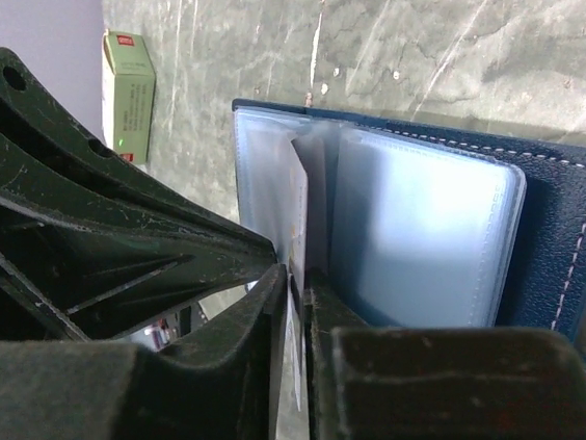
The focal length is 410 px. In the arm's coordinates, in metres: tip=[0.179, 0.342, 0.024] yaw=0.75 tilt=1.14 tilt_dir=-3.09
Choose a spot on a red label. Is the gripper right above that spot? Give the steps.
Red label: at (124, 40)
Spot straight below the gripper: (302, 270)
Offset right in the image ≈ -0.282 m
Offset up in the image ≈ 0.117 m
Image right, in the arm's axes = (cos(yaw), sin(yaw)) = (cos(0.75), sin(0.75)) = (0.732, 0.682)
Image up, in the arm's axes = (-sin(yaw), cos(yaw)) = (-0.682, 0.732)
Move = offset right × image right + offset up × image up = -0.282 × (0.732, 0.682) + 0.117 × (-0.682, 0.732) = (-0.286, -0.107) m
New position = tip + move = (0.179, 0.342) + (-0.286, -0.107) = (-0.107, 0.235) m
Distance to move = √((-0.286)² + (-0.107)²) = 0.305 m
Lined up (within 0.02 m)? 0.305 ≥ 0.02, so no
